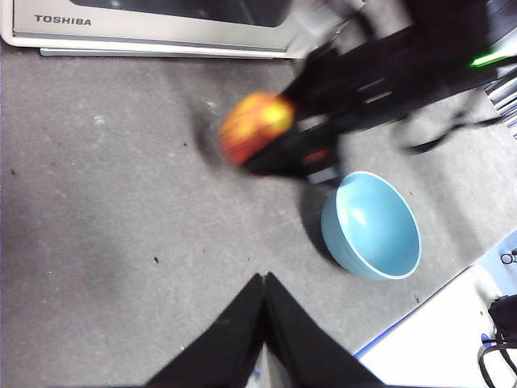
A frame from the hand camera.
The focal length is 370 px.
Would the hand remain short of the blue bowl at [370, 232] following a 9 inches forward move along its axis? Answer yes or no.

yes

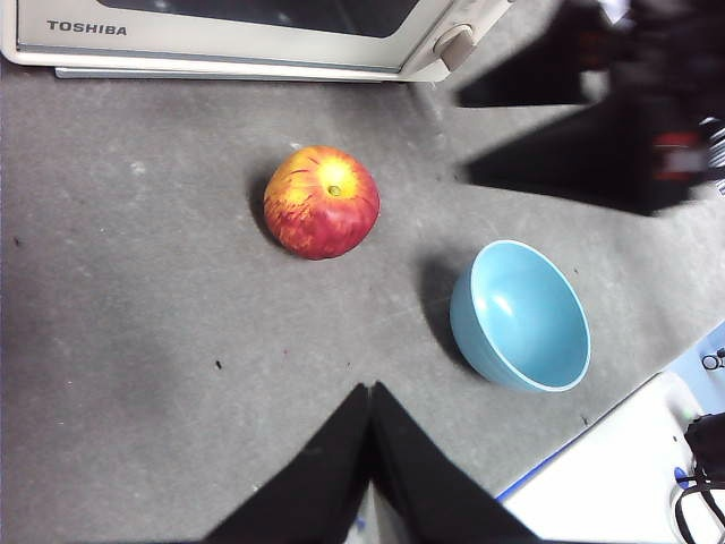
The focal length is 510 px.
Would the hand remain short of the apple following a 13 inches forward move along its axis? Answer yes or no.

no

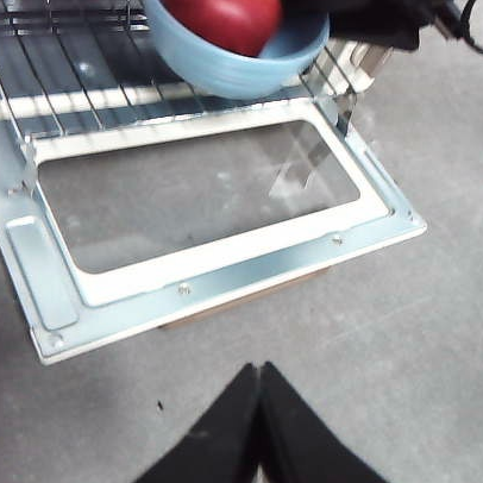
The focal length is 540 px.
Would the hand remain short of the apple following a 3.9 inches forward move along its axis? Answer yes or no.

yes

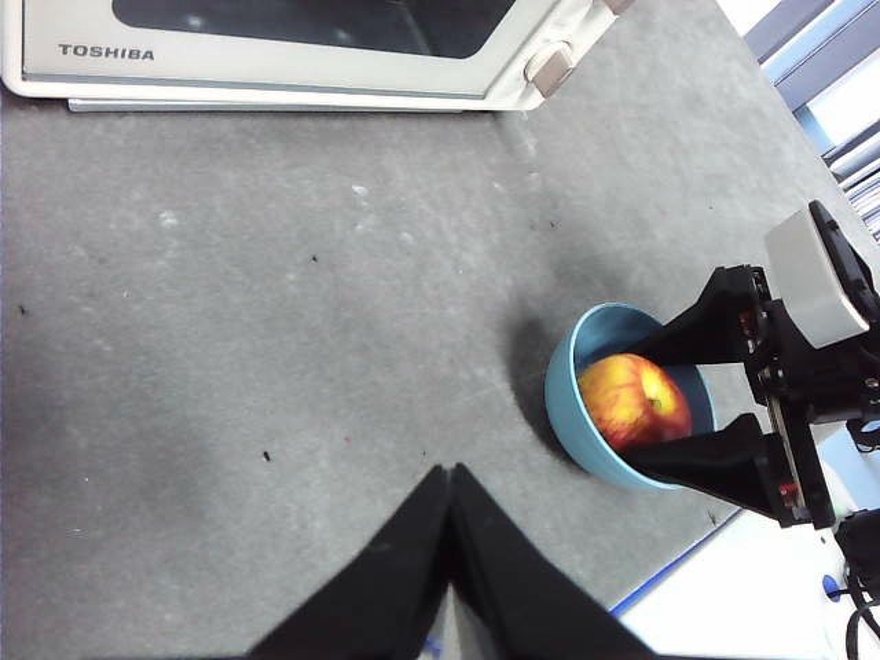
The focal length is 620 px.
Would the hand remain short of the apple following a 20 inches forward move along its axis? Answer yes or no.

no

